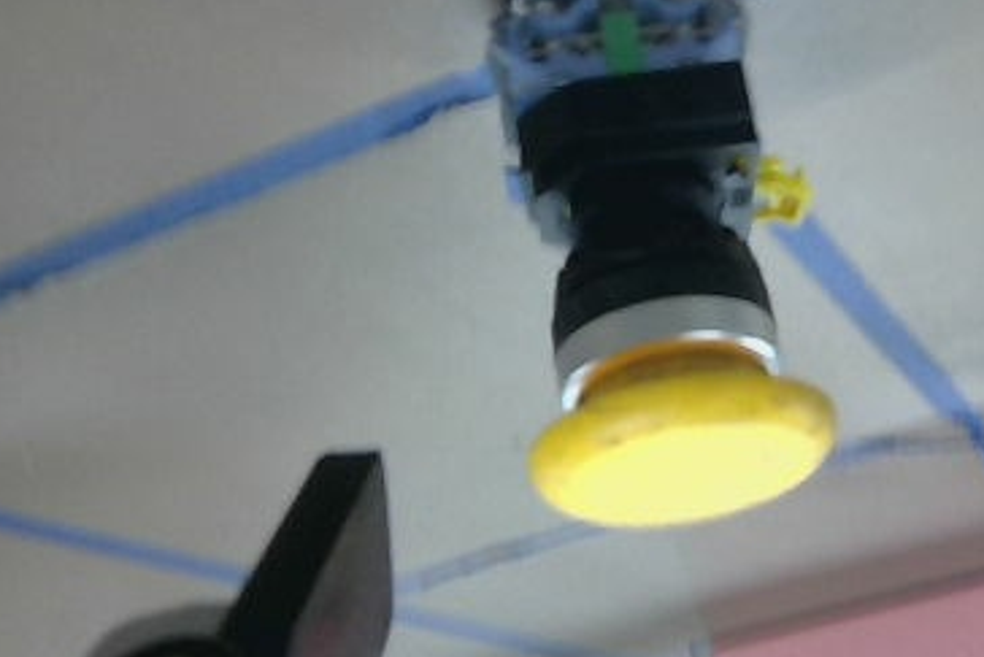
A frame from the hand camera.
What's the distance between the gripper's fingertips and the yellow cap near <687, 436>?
1.7 centimeters
